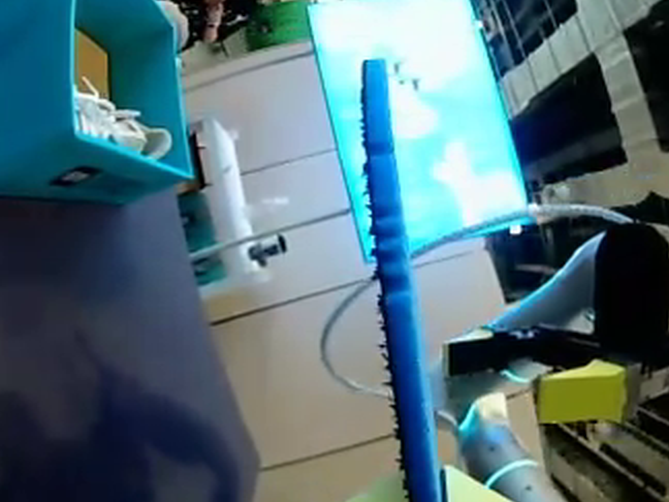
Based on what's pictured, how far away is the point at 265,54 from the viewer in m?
2.352

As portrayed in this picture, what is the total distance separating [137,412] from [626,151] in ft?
19.875

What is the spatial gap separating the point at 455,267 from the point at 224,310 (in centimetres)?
124.7

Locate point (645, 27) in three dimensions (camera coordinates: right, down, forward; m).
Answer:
(3.538, -2.932, 3.842)

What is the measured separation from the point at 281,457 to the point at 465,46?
212.3 cm

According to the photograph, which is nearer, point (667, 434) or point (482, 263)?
point (482, 263)

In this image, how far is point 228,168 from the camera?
6.491ft

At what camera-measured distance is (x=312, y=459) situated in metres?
2.122

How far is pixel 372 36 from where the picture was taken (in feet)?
4.921

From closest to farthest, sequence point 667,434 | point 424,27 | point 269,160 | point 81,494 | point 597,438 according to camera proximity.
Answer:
point 81,494, point 424,27, point 269,160, point 667,434, point 597,438

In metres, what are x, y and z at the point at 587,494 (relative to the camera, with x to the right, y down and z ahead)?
(4.160, 4.159, 5.664)

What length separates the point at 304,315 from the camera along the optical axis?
2250 millimetres

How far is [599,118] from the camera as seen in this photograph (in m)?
5.203

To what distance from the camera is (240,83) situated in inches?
99.61

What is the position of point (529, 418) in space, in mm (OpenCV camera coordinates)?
(1035, 905, 2065)

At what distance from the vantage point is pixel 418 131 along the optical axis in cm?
152.4

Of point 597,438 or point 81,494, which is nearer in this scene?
point 81,494

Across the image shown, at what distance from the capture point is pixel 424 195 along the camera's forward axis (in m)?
1.539

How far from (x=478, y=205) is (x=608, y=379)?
145.3 cm

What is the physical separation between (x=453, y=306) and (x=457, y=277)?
0.507 feet

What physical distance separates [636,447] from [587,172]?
433.9 centimetres

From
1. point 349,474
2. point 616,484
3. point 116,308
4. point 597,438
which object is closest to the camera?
point 116,308

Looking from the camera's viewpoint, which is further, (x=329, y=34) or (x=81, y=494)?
(x=329, y=34)
